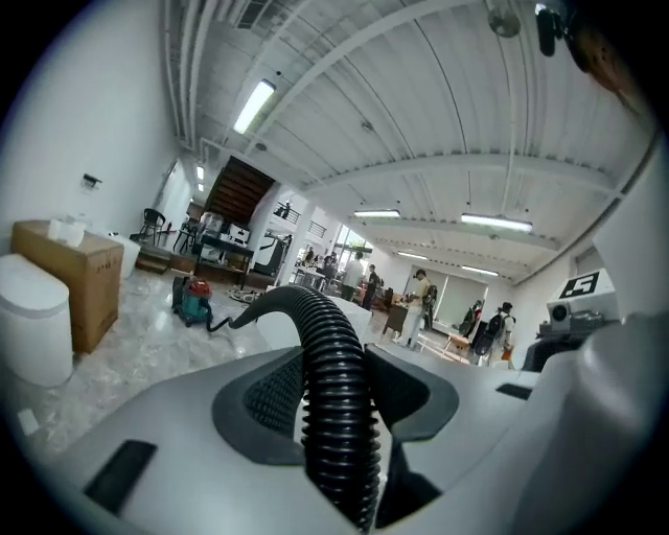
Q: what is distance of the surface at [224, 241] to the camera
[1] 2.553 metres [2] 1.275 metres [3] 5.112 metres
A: [1]
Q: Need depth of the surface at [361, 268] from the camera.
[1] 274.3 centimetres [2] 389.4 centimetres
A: [2]
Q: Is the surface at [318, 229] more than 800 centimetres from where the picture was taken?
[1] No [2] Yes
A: [1]
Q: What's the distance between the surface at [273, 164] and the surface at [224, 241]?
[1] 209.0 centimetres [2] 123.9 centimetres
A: [1]
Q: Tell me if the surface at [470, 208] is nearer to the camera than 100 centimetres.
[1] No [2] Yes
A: [1]
